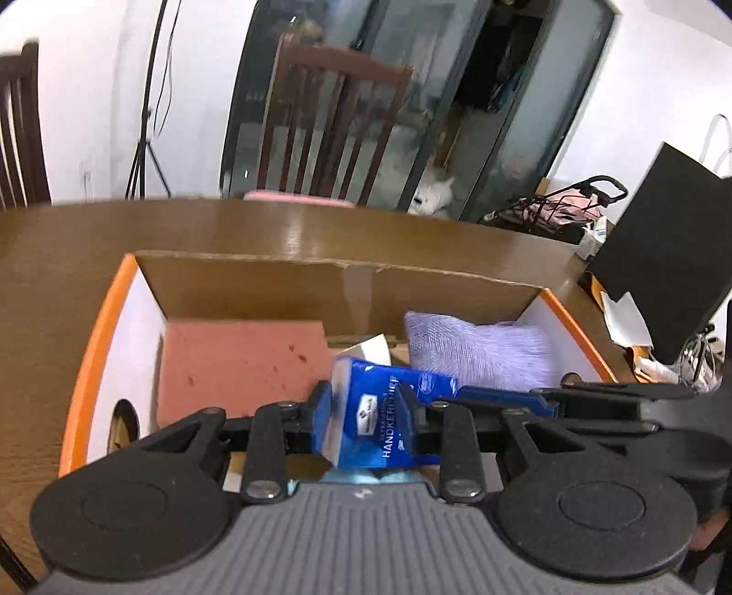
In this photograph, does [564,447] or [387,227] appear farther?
[387,227]

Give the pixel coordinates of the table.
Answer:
(55,243)

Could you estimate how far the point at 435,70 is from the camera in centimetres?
157.6

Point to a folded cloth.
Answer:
[481, 353]

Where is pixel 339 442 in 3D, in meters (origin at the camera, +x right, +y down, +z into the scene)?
(-0.011, 0.059, 0.141)

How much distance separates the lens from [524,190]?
92.78 inches

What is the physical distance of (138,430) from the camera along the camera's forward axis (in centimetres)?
12.7

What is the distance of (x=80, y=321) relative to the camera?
184mm

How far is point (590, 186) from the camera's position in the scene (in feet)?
4.861

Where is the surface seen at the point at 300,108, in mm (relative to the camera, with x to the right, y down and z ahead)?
(-195, -610, 916)

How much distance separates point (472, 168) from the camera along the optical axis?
228.2 centimetres

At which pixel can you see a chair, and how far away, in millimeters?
(330, 133), 1049 millimeters

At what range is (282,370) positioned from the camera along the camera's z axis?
7.07 inches

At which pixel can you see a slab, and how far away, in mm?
[238,362], 174 mm

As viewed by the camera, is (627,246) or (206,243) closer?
(206,243)

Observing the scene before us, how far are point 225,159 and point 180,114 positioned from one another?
0.357 meters

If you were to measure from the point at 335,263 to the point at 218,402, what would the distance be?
0.105 m

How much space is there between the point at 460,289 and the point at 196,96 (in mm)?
1545

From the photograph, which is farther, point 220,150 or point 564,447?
point 220,150

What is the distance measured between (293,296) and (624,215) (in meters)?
0.607

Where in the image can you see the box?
[99,348]

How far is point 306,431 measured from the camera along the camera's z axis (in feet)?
0.314
